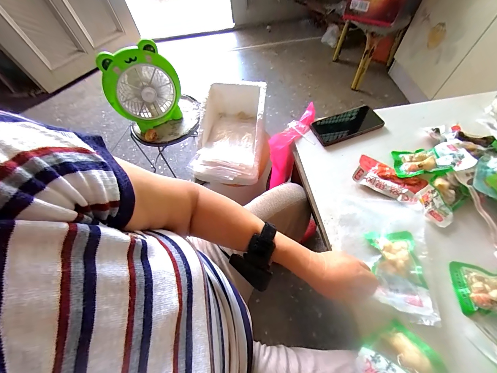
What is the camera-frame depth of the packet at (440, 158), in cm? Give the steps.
Edge pixels: (394, 161), (476, 146)
Physical size across the view ≈ 17.3 cm
Size in the image = sqrt((476 - 394)^2 + (161 - 146)^2) = 83 px
Focal length ≈ 220 px
Depth = focal length * physical size / size in the image = 220 * 17.3 / 83 = 45.9 cm
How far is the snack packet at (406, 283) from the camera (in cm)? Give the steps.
Edge pixels: (388, 233), (419, 324)
Physical size across the view ≈ 15.6 cm
Size in the image = sqrt((419 - 388)^2 + (324 - 233)^2) = 96 px
Depth = focal length * physical size / size in the image = 220 * 15.6 / 96 = 35.8 cm
